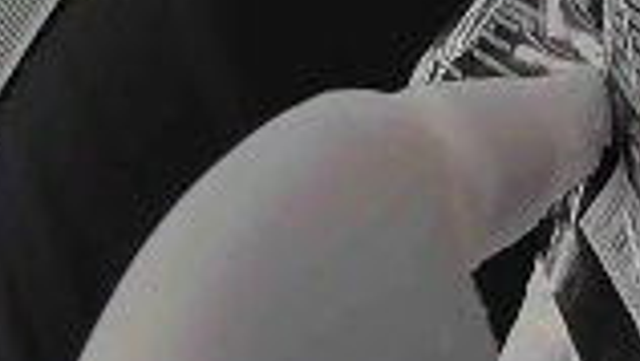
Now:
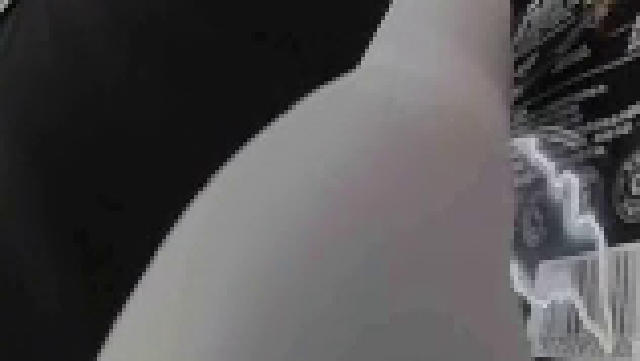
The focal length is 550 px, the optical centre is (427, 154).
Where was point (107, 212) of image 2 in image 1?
[288, 36]
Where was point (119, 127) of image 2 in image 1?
out of view
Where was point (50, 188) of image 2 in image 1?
[232, 6]
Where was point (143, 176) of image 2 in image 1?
[328, 4]
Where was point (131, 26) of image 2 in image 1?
out of view
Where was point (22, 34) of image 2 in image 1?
out of view
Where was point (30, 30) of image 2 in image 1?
out of view
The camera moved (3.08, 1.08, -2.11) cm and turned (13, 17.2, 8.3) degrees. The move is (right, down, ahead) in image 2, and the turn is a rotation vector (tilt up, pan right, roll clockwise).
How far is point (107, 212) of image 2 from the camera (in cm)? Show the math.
Match in image 1: (288, 36)
Lens distortion: too large to triangulate
Depth ~ 75.2 cm
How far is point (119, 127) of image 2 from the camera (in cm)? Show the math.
Match in image 1: out of view, so can't triangulate
Depth ~ 83.0 cm
